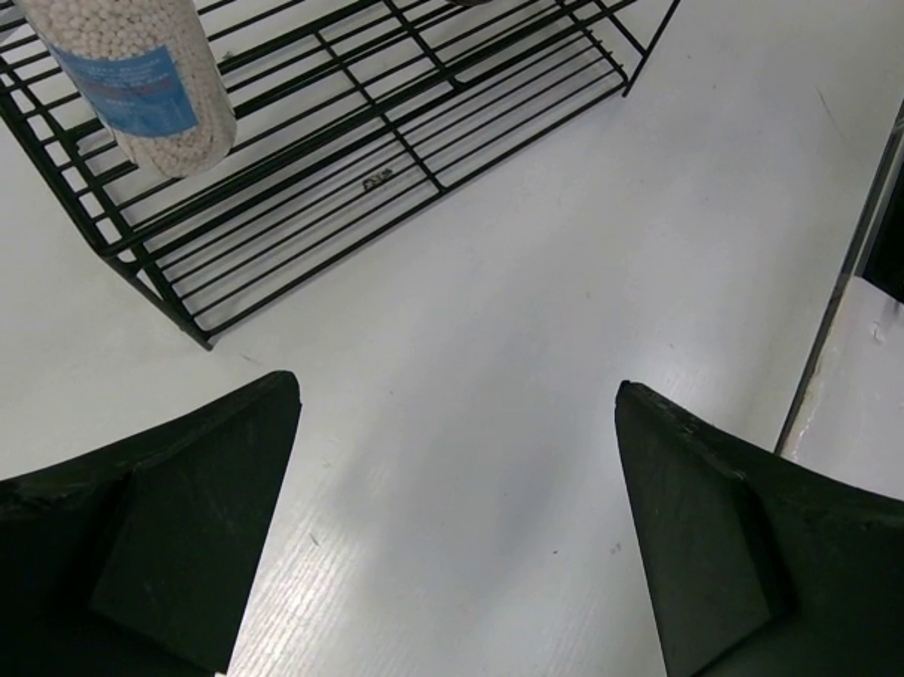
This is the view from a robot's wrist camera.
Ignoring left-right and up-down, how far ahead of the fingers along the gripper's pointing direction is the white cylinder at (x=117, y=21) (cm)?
About 13.6 centimetres.
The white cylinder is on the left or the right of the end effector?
Left.
